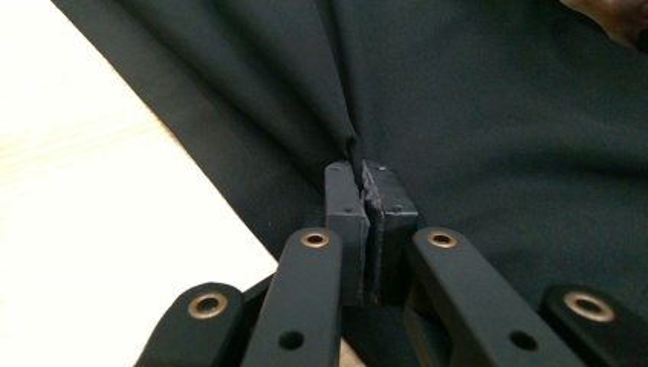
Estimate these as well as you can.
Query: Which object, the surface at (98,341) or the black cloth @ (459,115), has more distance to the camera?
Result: The black cloth @ (459,115) is the farther one.
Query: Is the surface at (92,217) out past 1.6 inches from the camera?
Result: Yes.
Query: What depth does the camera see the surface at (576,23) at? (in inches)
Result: Roughly 7.8 inches.
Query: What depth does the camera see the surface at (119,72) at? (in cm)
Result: I'd say 10.7 centimeters.
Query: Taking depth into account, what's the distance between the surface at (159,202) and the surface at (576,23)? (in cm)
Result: roughly 24.8 centimeters
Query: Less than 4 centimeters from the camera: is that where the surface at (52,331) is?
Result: No.
